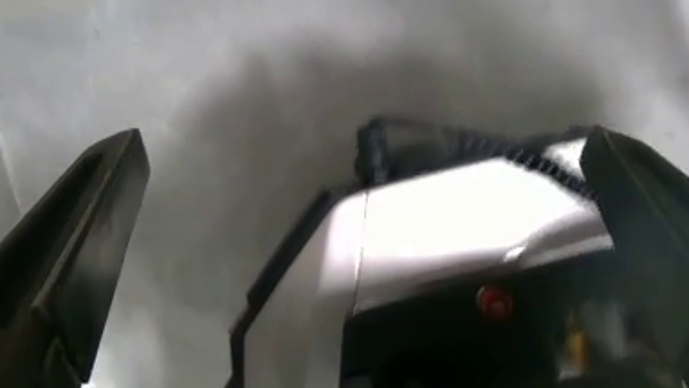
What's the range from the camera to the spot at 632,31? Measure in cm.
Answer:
71.6 centimeters
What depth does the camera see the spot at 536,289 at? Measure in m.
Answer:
0.519 meters
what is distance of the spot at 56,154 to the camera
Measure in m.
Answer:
0.650 meters
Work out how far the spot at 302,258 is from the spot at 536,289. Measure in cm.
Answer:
20.8 centimeters
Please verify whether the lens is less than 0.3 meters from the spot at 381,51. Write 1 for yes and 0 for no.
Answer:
0
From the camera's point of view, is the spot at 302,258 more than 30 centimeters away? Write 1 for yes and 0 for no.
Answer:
1
